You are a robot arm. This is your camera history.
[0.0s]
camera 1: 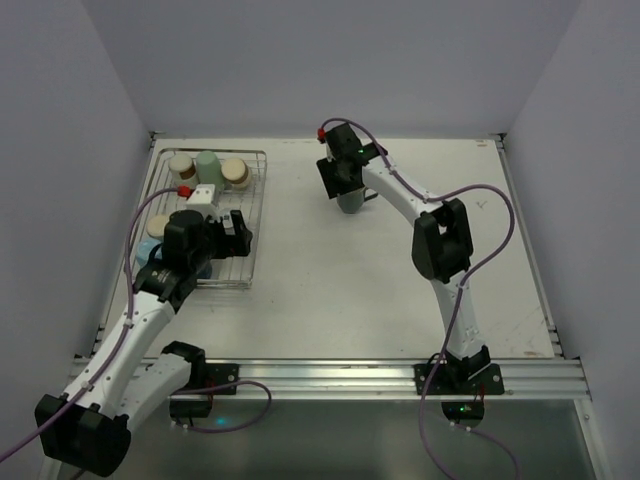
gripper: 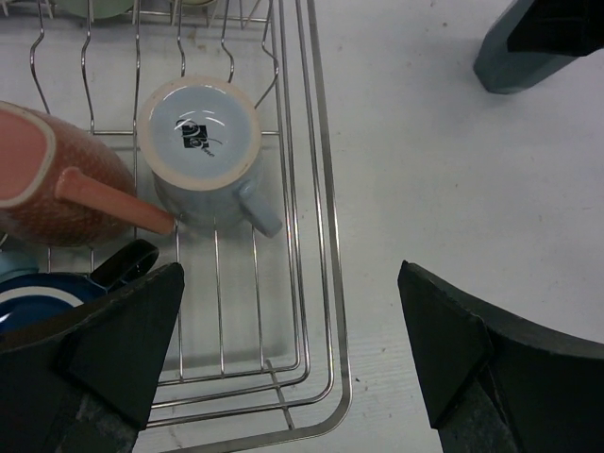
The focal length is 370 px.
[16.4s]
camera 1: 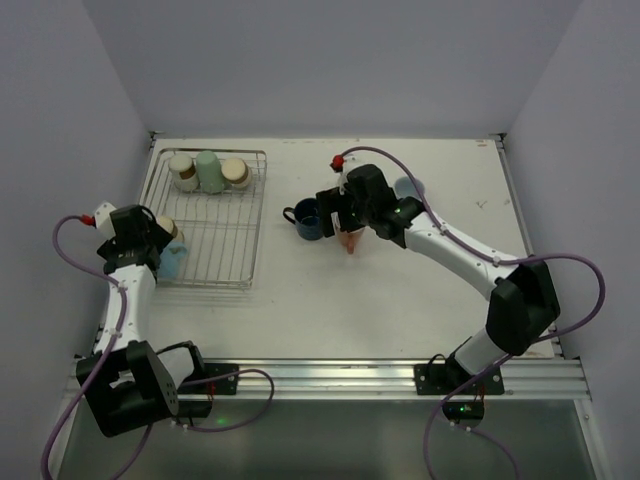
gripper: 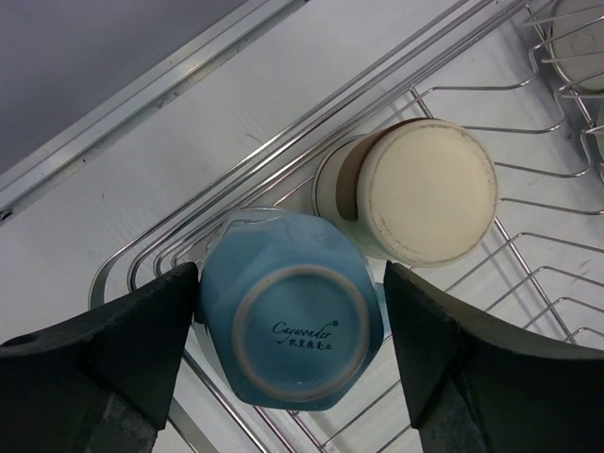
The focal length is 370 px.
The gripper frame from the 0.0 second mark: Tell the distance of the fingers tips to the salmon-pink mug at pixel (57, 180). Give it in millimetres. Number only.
128
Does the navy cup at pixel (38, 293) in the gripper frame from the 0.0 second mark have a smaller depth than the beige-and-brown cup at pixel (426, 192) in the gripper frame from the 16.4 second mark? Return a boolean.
False
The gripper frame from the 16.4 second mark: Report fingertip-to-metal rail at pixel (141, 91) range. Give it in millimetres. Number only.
183
